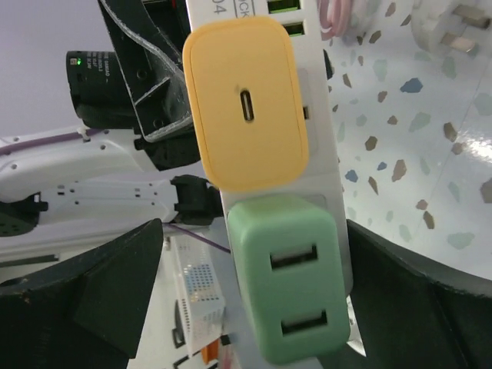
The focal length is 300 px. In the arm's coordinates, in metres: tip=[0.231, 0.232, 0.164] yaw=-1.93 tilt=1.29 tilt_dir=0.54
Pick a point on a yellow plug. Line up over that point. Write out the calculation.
Yellow plug: at (238, 61)
Spot straight below the gripper: (464, 197)
Gap right in the image ≈ 0.045 m (measured in the arm's xy plane; from this camera angle, the point appears left of the landing spot)
Gap up in the image ≈ 0.067 m
Image right, in the arm's axes = (cos(yaw), sin(yaw)) = (cos(-1.93), sin(-1.93)) = (-0.352, -0.936)
Image up, in the arm's axes = (-sin(yaw), cos(yaw)) = (0.936, -0.352)
Move = gap right * image right + gap up * image up = 0.045 * (-0.352, -0.936) + 0.067 * (0.936, -0.352) = (0.047, -0.066) m
Goal = tip + move = (0.231, 0.232) + (0.047, -0.066) = (0.278, 0.166) m
Distance to move = sqrt(0.047^2 + (-0.066)^2) = 0.081 m
Lined up already (within 0.02 m)? 0.081 >= 0.02, so no
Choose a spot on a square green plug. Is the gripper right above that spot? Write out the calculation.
Square green plug: at (282, 236)
Spot straight below the gripper: (464, 197)
Gap right in the image ≈ 0.062 m (measured in the arm's xy plane; from this camera angle, the point appears left of the landing spot)
Gap up in the image ≈ 0.020 m (measured in the arm's xy plane; from this camera angle, the point appears below the landing spot)
Image right, in the arm's axes = (cos(yaw), sin(yaw)) = (cos(-1.93), sin(-1.93)) = (-0.352, -0.936)
Image up, in the arm's axes = (-sin(yaw), cos(yaw)) = (0.936, -0.352)
Move = gap right * image right + gap up * image up = 0.062 * (-0.352, -0.936) + 0.020 * (0.936, -0.352) = (-0.003, -0.065) m
Goal = tip + move = (0.231, 0.232) + (-0.003, -0.065) = (0.228, 0.167) m
Distance to move = sqrt((-0.003)^2 + (-0.065)^2) = 0.065 m
Lined up (within 0.02 m)? 0.065 >= 0.02, so no
